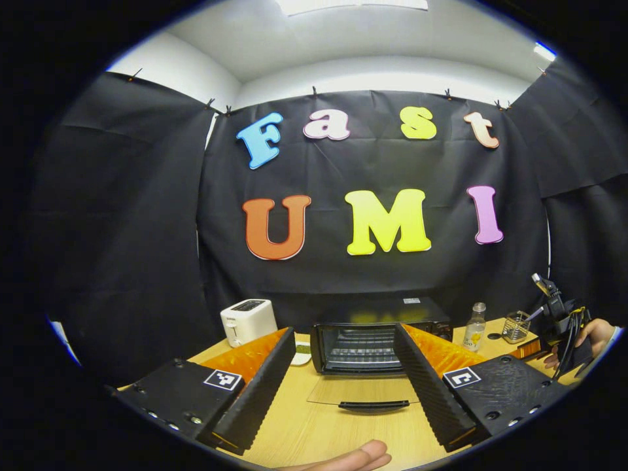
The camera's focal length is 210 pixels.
Guess how far the spot at pixel <484, 343> is from the lens. 16.4 inches
depth of the open door located at <360, 390> 14.6 inches
Compute the depth of the spot at pixel <345, 127> in camera coordinates. 35.3 inches
Can you tell how far the spot at pixel <331, 149> is from the camera? 35.0 inches
Camera-to-spot at pixel <188, 252> range? 33.8 inches
